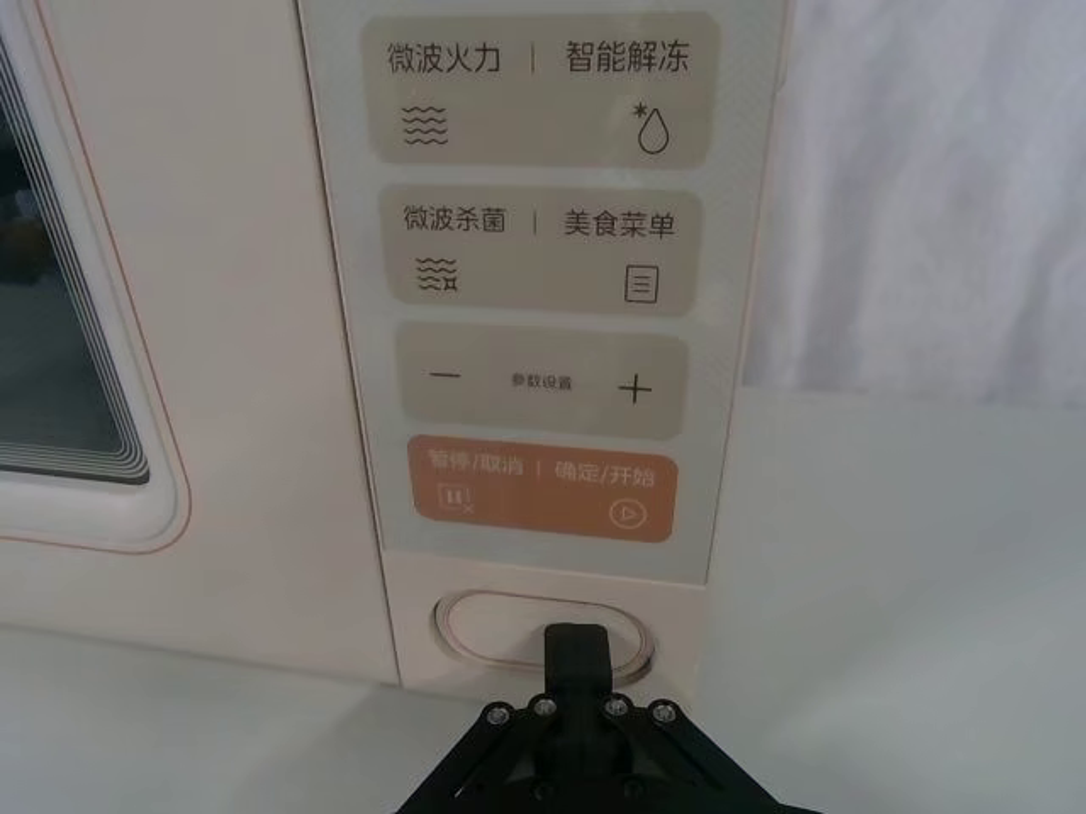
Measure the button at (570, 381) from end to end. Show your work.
Real size ≈ 5.8 cm
Opposite edges: (399, 372), (684, 388)
Size in the image = sqrt((684 - 399)^2 + (388 - 372)^2) = 285 px
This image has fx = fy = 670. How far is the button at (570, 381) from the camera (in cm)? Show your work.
Depth = focal length * real size / size in the image = 670 * 5.8 / 285 = 13.6 cm
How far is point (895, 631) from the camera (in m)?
0.23
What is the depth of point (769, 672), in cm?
21.3
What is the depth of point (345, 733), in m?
0.19
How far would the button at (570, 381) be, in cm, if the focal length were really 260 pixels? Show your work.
Depth = focal length * real size / size in the image = 260 * 5.8 / 285 = 5.3 cm
